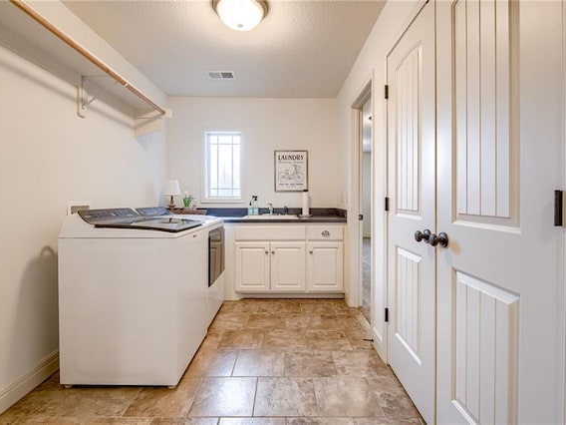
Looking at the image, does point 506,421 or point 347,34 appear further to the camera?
point 347,34

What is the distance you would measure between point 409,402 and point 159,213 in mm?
2512

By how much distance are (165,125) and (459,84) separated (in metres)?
3.17

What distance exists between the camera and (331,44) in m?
2.30

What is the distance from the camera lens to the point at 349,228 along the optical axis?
2960 mm

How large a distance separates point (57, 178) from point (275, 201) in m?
2.21

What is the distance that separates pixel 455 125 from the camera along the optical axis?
112cm

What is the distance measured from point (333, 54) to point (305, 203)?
156 cm

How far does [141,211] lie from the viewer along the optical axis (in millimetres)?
2614

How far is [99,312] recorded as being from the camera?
159cm

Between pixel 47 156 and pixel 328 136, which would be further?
pixel 328 136

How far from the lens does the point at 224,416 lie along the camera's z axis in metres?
1.40

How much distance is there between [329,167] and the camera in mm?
3547

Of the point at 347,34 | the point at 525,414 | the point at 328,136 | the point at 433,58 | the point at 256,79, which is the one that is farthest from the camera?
the point at 328,136

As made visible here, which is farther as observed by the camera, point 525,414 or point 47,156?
point 47,156

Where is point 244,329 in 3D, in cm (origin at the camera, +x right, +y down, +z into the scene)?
(-32, 96, 239)

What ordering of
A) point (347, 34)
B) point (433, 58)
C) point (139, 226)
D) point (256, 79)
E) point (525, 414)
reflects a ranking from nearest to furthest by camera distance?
point (525, 414) < point (433, 58) < point (139, 226) < point (347, 34) < point (256, 79)

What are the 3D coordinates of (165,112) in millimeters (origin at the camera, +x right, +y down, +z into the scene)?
(-1045, -892, 2594)

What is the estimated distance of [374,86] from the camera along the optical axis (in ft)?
6.78

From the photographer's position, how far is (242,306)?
2.93 metres

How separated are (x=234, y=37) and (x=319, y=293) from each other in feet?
8.14

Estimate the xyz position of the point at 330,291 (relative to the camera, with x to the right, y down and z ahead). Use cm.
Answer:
(49, 83, 307)

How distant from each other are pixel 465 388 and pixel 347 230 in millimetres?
1994
